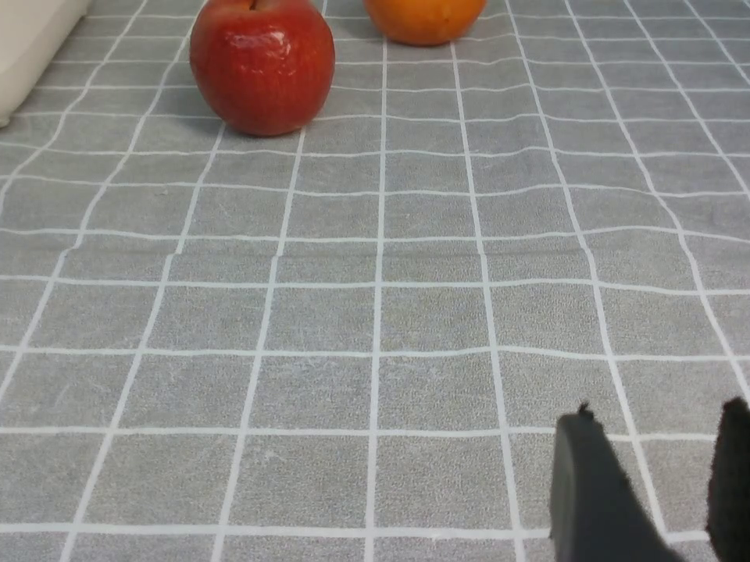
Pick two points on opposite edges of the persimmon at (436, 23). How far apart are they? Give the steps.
Real size ~ 7.0 cm
Edge pixels: (373, 23), (473, 23)
Apparent size = 473 - 373 = 100 px
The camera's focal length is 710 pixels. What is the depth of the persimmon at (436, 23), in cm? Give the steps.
Depth = focal length * real size / apparent size = 710 * 7.0 / 100 = 49.7 cm
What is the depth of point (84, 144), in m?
0.413
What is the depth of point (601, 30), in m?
0.530
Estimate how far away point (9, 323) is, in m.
0.303
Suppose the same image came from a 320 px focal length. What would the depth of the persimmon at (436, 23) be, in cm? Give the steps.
Depth = focal length * real size / apparent size = 320 * 7.0 / 100 = 22.4 cm
